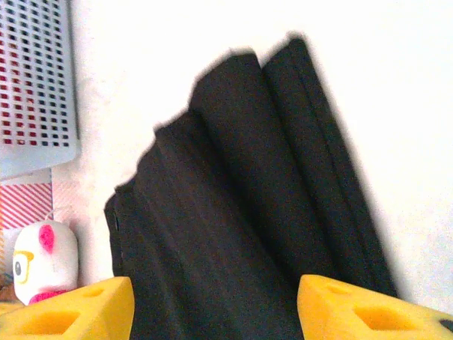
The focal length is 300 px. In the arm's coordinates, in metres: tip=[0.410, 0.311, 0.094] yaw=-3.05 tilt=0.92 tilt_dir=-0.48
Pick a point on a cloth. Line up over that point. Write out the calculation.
Cloth: at (242, 201)
Spot straight below the gripper: (312, 256)
Error right in the picture ≈ -0.034 m
Error up in the picture ≈ 0.023 m
Picture right, in the arm's axes = (cos(yaw), sin(yaw)) = (cos(-3.05), sin(-3.05)) = (-0.996, -0.091)
Picture up, in the arm's axes = (-sin(yaw), cos(yaw)) = (0.091, -0.996)
Move = error right × picture right + error up × picture up = -0.034 × (-0.996, -0.091) + 0.023 × (0.091, -0.996) = (0.036, -0.020) m
Target = tip + move = (0.410, 0.311) + (0.036, -0.020) = (0.446, 0.291) m
Length of the move = √(0.036² + (-0.020)²) = 0.041 m
Already lined up (within 0.02 m)? 0.041 ≥ 0.02, so no
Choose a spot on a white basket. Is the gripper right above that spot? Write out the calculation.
White basket: at (24, 33)
Spot straight below the gripper: (312, 256)
Error right in the picture ≈ -0.350 m
Error up in the picture ≈ 0.216 m
Picture right, in the arm's axes = (cos(yaw), sin(yaw)) = (cos(-3.05), sin(-3.05)) = (-0.996, -0.091)
Picture up, in the arm's axes = (-sin(yaw), cos(yaw)) = (0.091, -0.996)
Move = error right × picture right + error up × picture up = -0.350 × (-0.996, -0.091) + 0.216 × (0.091, -0.996) = (0.368, -0.183) m
Target = tip + move = (0.410, 0.311) + (0.368, -0.183) = (0.778, 0.128) m
Length of the move = √(0.368² + (-0.183)²) = 0.411 m
Lined up (within 0.02 m)? 0.411 ≥ 0.02, so no
